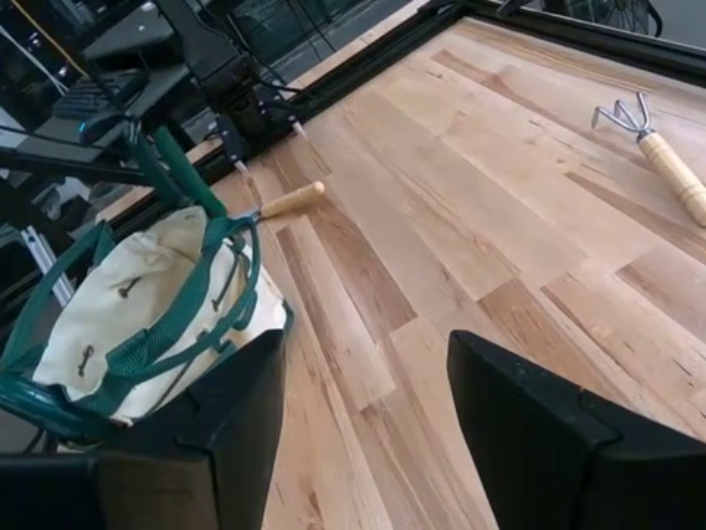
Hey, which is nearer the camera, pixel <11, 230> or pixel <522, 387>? pixel <522, 387>
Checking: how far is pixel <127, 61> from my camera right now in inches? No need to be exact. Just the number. 49
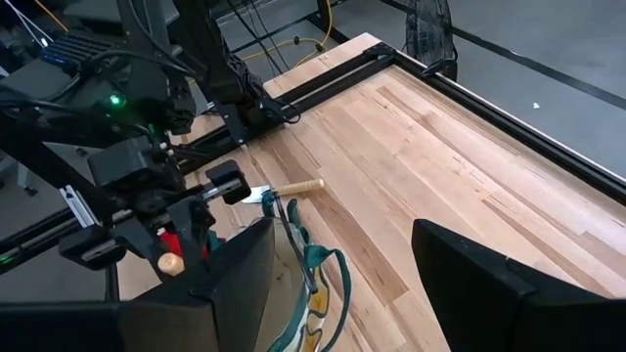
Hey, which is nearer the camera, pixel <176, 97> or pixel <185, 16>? pixel <176, 97>
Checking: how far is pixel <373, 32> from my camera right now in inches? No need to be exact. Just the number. 103
